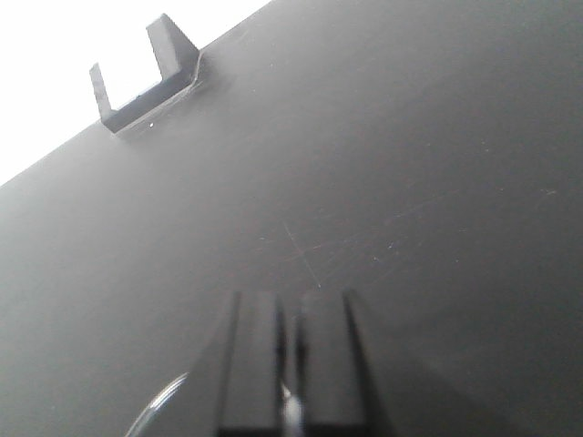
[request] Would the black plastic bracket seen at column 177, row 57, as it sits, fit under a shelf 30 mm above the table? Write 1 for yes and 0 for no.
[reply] 0
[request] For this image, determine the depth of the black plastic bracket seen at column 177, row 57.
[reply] About 561 mm.
